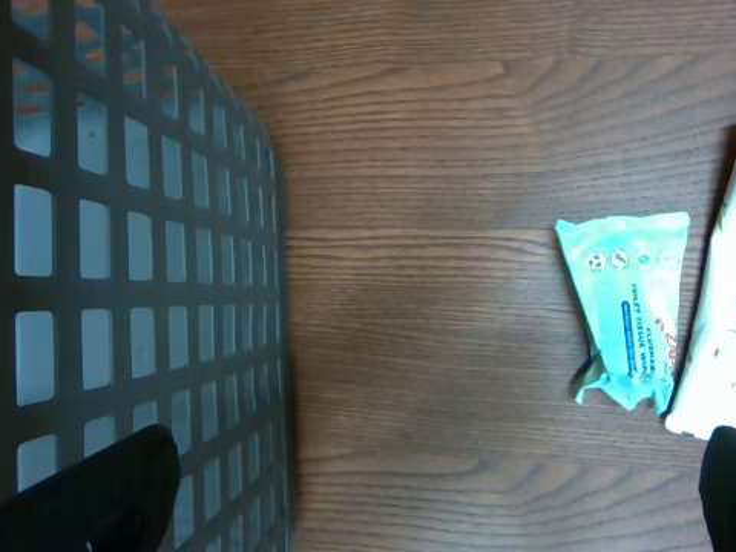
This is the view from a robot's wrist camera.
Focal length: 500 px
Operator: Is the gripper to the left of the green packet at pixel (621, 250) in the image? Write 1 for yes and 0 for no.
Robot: 1
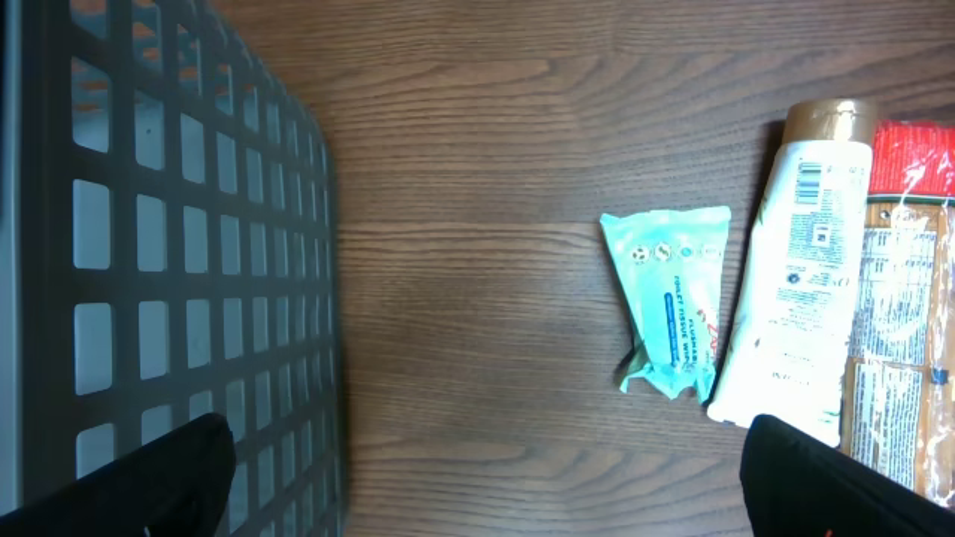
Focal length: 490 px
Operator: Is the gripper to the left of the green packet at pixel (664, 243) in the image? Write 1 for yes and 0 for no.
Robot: 1
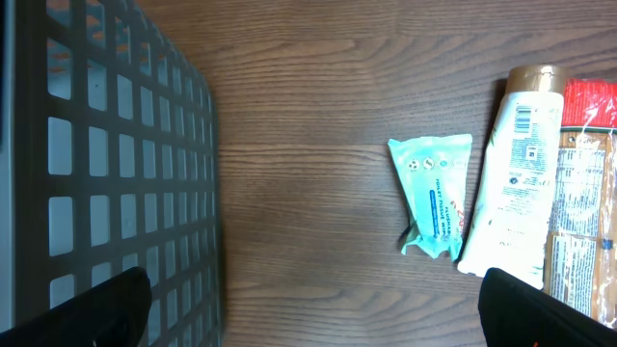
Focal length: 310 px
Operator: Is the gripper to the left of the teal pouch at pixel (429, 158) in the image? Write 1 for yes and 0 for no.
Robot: 1
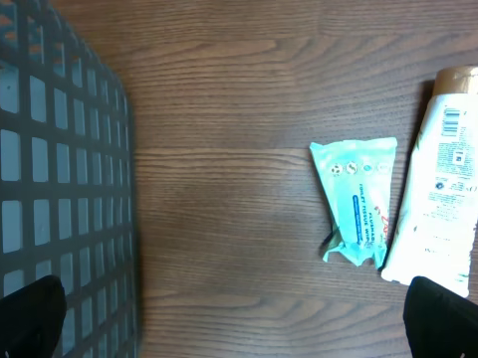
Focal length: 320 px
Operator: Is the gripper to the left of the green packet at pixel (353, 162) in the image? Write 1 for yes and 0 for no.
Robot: 1
